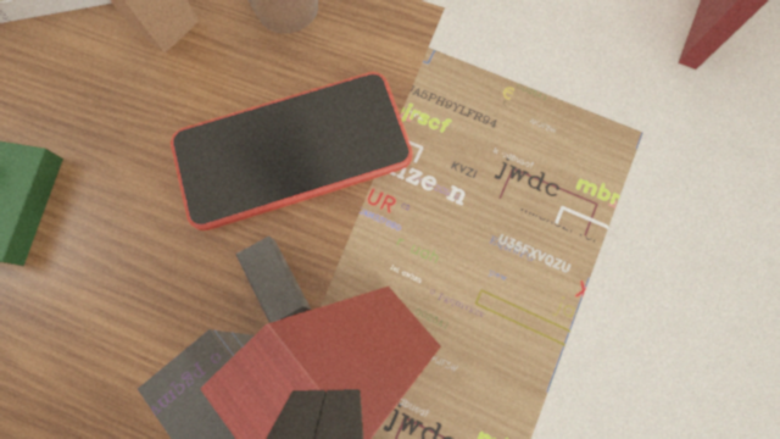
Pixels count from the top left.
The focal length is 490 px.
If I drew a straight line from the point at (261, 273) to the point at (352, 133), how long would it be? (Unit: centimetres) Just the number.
10
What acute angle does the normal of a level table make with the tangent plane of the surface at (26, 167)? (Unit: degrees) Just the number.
90
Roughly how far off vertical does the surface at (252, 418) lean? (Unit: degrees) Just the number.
72
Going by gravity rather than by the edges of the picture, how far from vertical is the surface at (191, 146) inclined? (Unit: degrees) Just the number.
90
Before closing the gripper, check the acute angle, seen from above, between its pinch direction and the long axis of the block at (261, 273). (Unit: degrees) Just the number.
61
